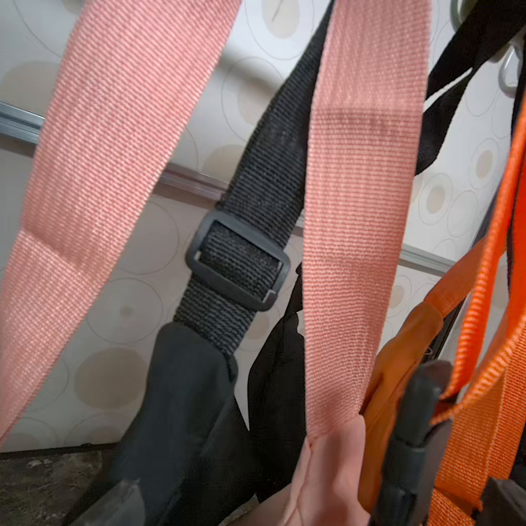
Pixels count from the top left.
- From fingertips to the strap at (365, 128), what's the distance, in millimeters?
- 105 mm.
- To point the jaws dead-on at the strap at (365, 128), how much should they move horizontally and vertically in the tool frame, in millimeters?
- Right: 17 mm, up: 86 mm.
